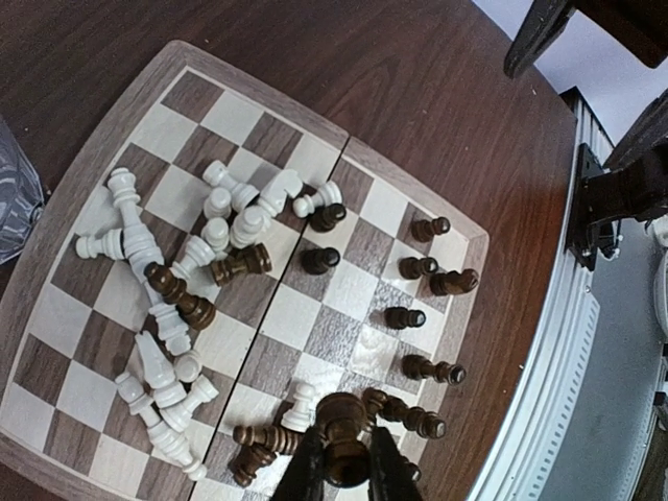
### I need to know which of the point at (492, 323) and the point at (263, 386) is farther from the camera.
point at (492, 323)

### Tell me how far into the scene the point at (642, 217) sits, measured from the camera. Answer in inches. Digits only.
12.6

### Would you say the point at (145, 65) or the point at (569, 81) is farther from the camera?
point at (569, 81)

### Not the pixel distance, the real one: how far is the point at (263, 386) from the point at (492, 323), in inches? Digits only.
8.4

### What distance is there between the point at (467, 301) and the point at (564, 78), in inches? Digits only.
19.0

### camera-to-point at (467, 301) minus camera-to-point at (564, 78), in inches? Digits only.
-8.0

